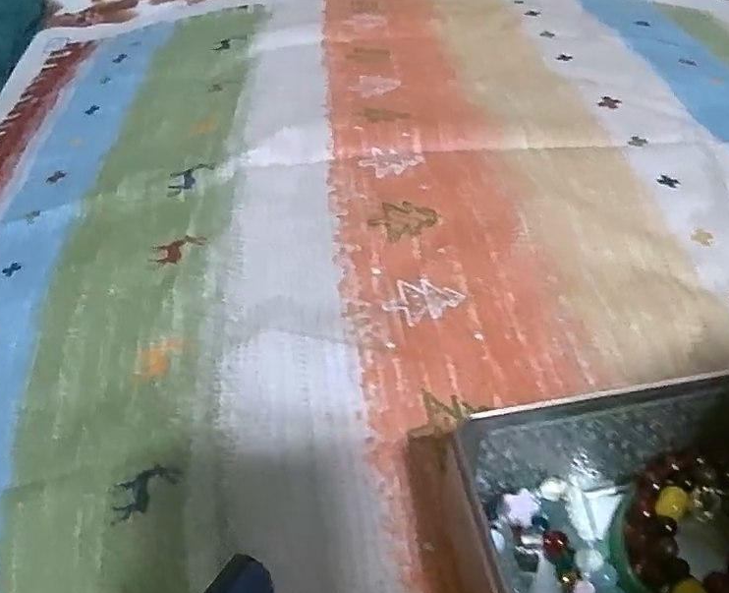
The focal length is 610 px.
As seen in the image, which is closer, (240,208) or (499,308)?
(499,308)

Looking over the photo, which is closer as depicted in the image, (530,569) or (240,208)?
(530,569)

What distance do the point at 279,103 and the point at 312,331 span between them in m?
0.260

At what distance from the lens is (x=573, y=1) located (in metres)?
0.673

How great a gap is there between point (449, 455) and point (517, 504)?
1.84 inches

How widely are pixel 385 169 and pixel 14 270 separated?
268mm

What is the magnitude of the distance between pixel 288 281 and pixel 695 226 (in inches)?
10.21

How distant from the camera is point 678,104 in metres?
0.477

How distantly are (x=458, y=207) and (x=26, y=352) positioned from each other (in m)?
0.276

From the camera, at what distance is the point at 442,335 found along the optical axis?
296mm

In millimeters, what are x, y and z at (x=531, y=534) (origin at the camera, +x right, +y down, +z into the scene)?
(60, 89, 207)

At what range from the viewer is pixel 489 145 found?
16.71 inches

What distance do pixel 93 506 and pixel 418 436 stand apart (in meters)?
0.151

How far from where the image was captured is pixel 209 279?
33.8cm

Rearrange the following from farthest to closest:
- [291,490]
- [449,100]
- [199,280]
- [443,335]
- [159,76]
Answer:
1. [159,76]
2. [449,100]
3. [199,280]
4. [443,335]
5. [291,490]

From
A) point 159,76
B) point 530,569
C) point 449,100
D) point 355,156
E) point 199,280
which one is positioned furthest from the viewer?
point 159,76

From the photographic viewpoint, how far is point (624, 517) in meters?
0.213

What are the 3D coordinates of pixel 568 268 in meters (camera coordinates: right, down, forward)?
(0.114, -0.017, 0.329)

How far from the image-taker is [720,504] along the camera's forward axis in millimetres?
209

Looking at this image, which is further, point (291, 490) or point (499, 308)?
point (499, 308)

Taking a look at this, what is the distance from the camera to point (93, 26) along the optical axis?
28.11 inches

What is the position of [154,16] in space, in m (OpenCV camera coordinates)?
(-0.295, -0.372, 0.711)

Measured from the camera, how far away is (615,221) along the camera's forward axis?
1.175 ft
